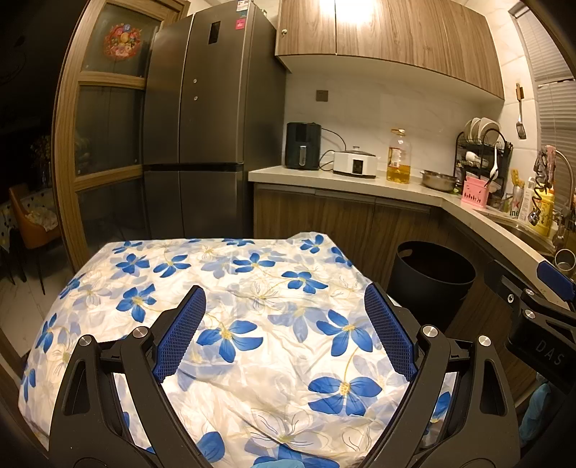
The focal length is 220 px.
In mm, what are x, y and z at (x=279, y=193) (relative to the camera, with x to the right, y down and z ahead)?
(-30, -178, 1099)

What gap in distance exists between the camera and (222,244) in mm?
619

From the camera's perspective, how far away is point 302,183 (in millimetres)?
1038

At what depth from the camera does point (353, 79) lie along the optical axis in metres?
1.247

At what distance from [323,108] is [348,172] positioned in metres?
0.582

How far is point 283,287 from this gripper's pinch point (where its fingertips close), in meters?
0.319

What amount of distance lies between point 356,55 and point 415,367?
1.383m

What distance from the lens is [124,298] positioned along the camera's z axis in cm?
33.2

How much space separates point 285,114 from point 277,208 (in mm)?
818

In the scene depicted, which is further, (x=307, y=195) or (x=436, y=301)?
(x=307, y=195)

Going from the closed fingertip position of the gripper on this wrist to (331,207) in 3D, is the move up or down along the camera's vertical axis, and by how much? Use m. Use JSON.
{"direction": "up", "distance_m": 0.138}

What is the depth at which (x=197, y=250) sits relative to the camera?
56.6 cm

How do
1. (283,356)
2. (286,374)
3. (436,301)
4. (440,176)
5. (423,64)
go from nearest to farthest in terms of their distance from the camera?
1. (286,374)
2. (283,356)
3. (436,301)
4. (423,64)
5. (440,176)

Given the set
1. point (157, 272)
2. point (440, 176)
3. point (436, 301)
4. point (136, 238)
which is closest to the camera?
point (436, 301)

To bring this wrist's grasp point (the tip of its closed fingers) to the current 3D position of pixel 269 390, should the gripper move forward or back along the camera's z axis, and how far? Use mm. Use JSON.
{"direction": "forward", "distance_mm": 101}

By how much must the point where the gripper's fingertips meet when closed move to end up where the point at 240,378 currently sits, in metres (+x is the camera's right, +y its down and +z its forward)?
(-0.060, 0.164, 0.107)

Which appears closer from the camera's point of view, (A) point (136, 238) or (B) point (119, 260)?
(B) point (119, 260)

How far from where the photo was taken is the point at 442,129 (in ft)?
3.844

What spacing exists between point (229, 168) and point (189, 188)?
273 millimetres

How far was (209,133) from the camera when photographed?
0.948 m

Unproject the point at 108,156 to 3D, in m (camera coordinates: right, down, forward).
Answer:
(-1.079, -0.446, 0.960)

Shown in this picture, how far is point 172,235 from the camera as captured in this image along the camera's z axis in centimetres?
123.4

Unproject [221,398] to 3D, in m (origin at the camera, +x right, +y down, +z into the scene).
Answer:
(-0.080, 0.211, 0.204)

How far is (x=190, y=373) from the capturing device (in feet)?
0.748

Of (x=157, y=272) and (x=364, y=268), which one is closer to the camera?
(x=157, y=272)

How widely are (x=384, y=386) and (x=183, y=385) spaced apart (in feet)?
0.912

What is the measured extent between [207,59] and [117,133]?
724mm
